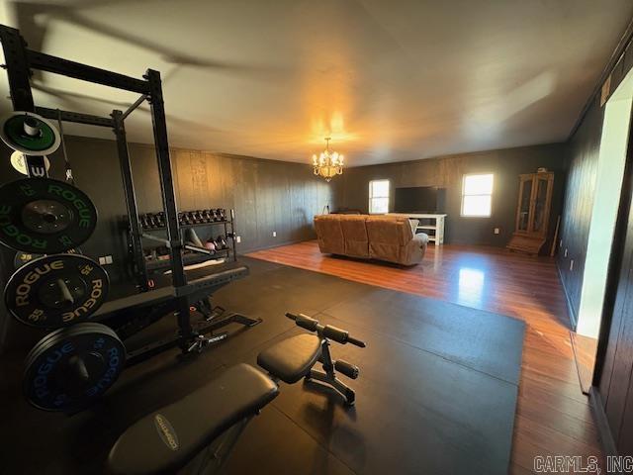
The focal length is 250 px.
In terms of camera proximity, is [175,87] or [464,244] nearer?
[175,87]

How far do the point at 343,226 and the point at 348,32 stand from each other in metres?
3.66

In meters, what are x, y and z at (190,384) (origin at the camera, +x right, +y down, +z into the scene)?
(-0.93, 1.08, 1.85)

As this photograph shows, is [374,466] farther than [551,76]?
No

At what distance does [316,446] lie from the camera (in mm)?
1360

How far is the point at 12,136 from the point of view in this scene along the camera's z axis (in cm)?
134

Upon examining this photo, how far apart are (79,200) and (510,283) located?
4882 mm

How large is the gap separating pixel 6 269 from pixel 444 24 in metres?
5.12

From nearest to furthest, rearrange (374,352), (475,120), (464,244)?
(374,352) → (475,120) → (464,244)

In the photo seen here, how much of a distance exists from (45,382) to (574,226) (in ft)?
17.4

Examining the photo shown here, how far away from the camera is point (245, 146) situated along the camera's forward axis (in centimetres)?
505

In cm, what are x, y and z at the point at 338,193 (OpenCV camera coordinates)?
(79, -157, 896)

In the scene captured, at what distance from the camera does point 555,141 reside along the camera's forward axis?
16.5 ft

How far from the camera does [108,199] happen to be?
4.25 metres

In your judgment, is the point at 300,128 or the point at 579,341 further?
the point at 300,128

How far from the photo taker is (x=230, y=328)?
267cm

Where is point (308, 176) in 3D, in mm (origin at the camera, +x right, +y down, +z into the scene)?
(-261, -1889, 7801)

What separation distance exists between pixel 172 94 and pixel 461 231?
22.3 ft

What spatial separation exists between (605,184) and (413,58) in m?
2.02

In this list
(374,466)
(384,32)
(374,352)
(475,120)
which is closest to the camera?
(374,466)

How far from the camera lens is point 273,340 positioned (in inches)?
93.8

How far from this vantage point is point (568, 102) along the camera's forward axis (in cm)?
286

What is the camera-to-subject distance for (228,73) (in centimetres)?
210
